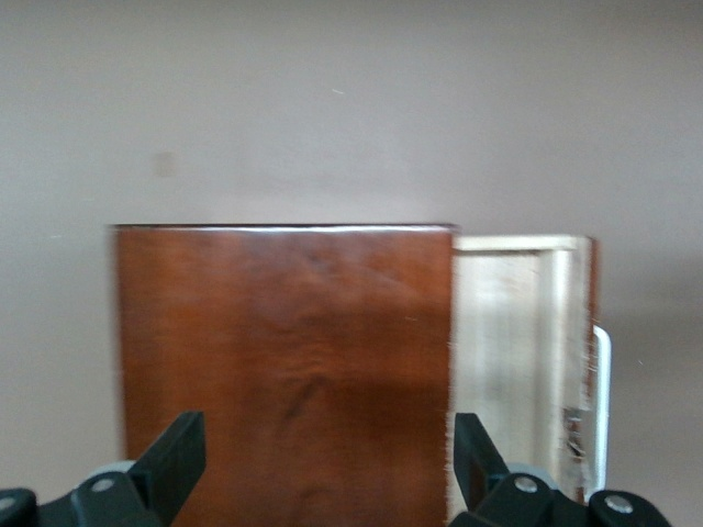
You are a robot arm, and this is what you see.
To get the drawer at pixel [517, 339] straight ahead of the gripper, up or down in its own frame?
The gripper should go down.
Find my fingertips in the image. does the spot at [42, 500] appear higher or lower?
The spot at [42, 500] is lower in the image.
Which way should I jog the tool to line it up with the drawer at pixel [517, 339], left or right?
Confirmed: right.
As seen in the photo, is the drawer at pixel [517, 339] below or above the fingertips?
The drawer at pixel [517, 339] appears above the fingertips in the photo.
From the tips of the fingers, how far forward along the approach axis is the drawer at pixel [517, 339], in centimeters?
Looks like 23.7cm.
